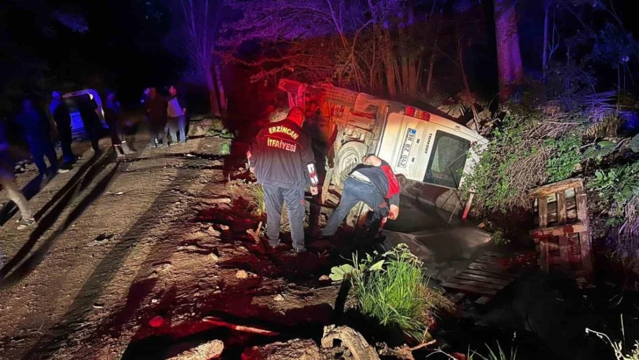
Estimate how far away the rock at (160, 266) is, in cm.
442.0
